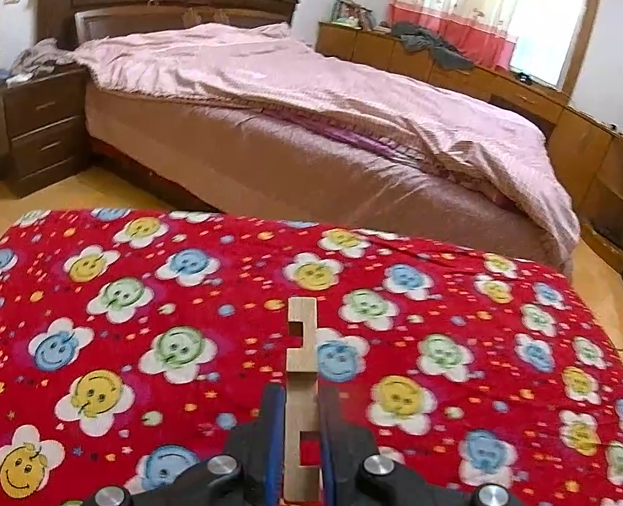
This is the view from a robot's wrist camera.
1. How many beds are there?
One bed
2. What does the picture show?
A gripper holds a notched light-coloured piece over a red cloth with smiling flowers, with a pink-covered bed and wooden furniture behind.
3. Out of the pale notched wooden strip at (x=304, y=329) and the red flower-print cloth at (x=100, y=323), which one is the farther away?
The red flower-print cloth
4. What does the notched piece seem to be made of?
Light-coloured wood
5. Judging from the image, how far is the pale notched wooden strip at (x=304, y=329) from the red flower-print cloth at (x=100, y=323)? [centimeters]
Approx. 13.4 cm
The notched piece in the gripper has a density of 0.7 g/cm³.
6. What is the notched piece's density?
Its density is 0.7 g/cm³.
